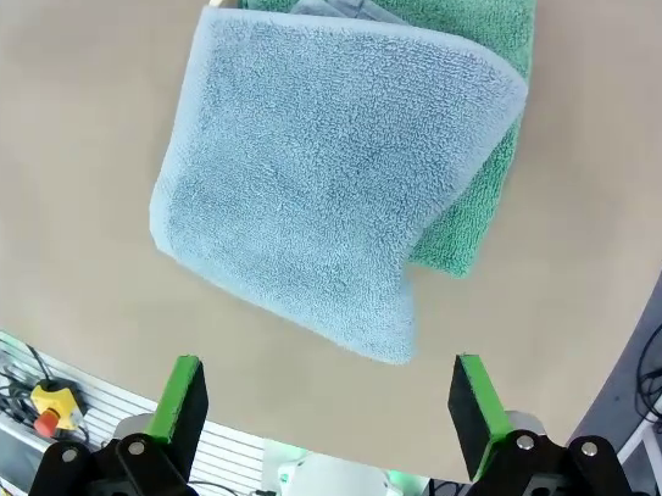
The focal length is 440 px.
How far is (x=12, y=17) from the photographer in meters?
0.28

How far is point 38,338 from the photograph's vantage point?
1.403 feet

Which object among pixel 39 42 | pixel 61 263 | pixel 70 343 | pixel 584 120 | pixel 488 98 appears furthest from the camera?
pixel 70 343

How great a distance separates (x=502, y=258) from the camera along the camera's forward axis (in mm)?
286

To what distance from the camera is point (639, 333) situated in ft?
4.24

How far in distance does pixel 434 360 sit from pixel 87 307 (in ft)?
1.06

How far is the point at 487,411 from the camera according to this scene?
0.375 feet

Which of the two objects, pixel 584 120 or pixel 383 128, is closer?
pixel 383 128

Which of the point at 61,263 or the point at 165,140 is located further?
the point at 61,263

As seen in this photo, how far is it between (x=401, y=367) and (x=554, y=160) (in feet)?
0.63

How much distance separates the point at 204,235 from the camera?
25.2 centimetres

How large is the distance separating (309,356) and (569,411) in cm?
23.2

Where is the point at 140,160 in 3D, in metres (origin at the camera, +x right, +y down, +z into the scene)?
(-0.143, -0.066, 0.308)

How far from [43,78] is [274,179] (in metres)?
0.24

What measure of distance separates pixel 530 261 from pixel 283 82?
0.648 feet

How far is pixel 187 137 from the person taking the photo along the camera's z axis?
24.3cm

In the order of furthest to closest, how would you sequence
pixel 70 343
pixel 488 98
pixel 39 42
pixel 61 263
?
pixel 70 343 → pixel 61 263 → pixel 39 42 → pixel 488 98

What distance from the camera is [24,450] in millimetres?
750

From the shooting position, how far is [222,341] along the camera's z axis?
36.2cm

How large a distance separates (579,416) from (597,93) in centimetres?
26.6

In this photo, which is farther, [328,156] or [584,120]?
[584,120]

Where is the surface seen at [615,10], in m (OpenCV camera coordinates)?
(0.176, -0.145, 0.205)

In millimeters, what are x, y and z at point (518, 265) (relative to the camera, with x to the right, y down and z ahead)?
(128, 12, 285)
